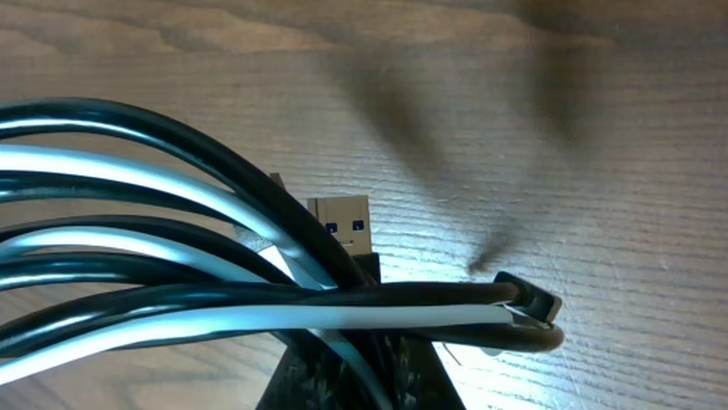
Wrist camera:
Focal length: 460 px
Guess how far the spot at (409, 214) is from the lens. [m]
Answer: around 0.209 m
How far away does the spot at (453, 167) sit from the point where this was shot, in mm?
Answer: around 199 mm
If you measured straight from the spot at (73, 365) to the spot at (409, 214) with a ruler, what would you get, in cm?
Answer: around 27.4 cm
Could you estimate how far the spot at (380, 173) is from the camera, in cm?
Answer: around 21.1 cm
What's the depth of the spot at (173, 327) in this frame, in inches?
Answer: around 2.9 in
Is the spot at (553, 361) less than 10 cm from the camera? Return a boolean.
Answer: false
